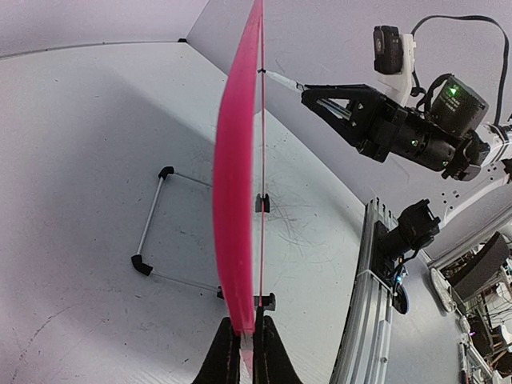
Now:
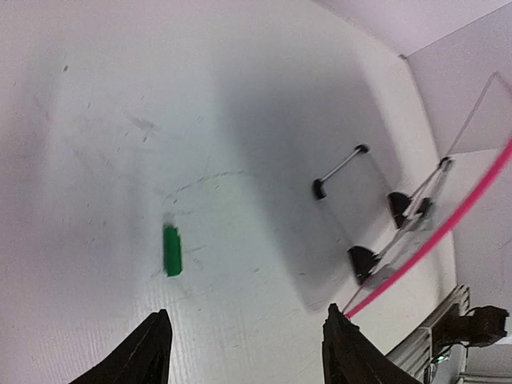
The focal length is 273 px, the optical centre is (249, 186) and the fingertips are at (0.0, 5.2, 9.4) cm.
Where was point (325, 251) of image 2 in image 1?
[194, 317]
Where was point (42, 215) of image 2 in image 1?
out of view
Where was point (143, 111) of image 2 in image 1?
out of view
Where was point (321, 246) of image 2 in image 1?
[185, 316]
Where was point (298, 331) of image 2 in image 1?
out of view
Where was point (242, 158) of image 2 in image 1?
[42, 302]
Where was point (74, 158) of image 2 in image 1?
out of view
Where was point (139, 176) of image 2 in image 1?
out of view
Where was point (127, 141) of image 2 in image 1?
out of view
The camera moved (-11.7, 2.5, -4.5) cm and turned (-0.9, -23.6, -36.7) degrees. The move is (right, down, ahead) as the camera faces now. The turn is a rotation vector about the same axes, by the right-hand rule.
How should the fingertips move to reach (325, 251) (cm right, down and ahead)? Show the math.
Same point in image 1: (194, 317)
Lens distortion: too large to triangulate
Depth ≈ 32.4 cm
Right of the camera ≈ 9.5 cm
Down from the camera ≈ 8.0 cm
Offset = (right, down, depth) - fingertips = (9.5, 8.0, 32.4) - (0.0, 5.2, 9.4) = (9.5, 2.8, 23.0) cm
Would closing now pinch that exact spot? no
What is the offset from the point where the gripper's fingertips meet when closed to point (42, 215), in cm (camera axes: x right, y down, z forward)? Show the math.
Same point in image 1: out of view, so can't triangulate
Depth ≈ 17.6 cm
Right of the camera ≈ -16.7 cm
Down from the camera ≈ 2.3 cm
Offset = (right, down, depth) - fingertips = (-16.7, 2.3, 17.6) - (0.0, 5.2, 9.4) = (-16.7, -2.9, 8.2) cm
Would closing now pinch that exact spot? no
